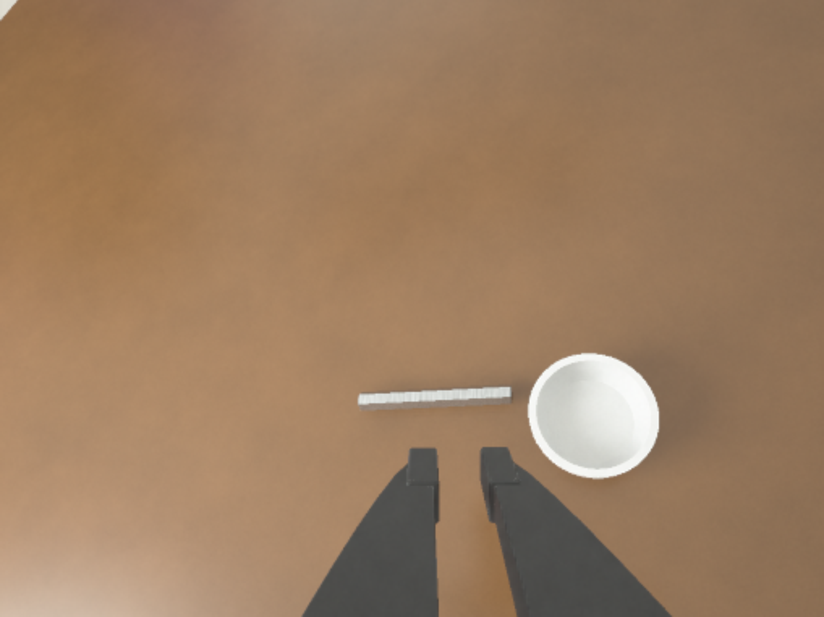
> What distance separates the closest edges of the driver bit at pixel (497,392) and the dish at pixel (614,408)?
About 11 mm.
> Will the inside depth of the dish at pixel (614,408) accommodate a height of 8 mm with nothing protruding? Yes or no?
Yes.
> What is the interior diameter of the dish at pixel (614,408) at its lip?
About 46 mm.
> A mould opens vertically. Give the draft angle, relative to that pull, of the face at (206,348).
About 90°.
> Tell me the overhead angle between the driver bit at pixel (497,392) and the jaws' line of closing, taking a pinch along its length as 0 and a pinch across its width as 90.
About 1°.
